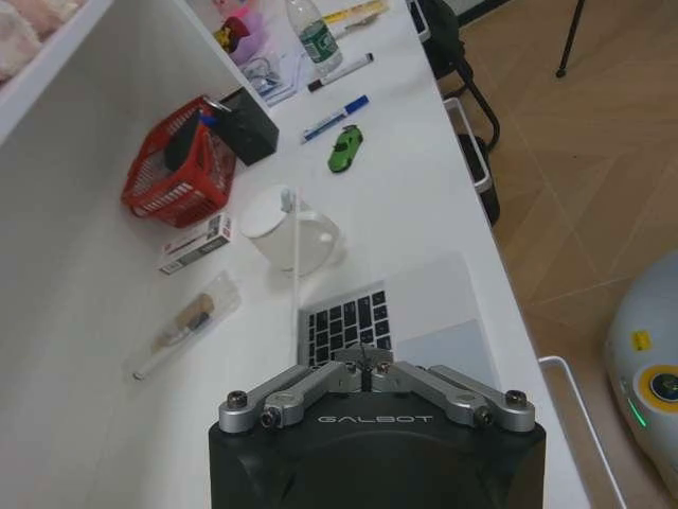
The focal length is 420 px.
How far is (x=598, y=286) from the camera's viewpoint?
3.592 feet

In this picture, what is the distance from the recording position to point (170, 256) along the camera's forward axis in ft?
2.410

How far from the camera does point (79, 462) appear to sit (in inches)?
21.61

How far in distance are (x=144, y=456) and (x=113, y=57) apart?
696 mm

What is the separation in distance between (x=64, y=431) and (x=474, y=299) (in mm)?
547

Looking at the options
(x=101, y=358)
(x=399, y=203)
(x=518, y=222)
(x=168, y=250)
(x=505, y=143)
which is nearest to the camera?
(x=399, y=203)

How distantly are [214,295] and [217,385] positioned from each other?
14.5cm

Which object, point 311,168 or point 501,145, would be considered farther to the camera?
point 501,145

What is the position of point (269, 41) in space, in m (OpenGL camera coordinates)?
(-0.197, 0.617, -1.166)

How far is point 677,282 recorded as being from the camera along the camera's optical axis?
80.1 centimetres

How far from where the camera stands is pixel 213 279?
2.205 ft

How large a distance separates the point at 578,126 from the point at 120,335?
1.507 meters

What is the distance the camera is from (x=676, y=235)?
1073 mm

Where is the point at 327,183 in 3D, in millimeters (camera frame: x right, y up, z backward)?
(-18, 120, -651)

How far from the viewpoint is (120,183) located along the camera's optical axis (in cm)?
77.5

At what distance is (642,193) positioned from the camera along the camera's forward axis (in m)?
1.178

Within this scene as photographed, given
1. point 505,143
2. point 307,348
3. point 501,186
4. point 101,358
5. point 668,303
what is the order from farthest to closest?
point 505,143 > point 501,186 > point 668,303 > point 101,358 > point 307,348

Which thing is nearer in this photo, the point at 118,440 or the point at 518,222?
the point at 118,440

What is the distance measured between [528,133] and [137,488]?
1557 millimetres

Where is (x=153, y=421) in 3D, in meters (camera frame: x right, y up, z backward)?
(-0.252, -0.218, -0.560)

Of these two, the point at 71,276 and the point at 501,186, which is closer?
the point at 71,276

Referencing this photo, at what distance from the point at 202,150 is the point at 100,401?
17.00 inches

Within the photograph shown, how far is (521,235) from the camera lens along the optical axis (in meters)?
1.284
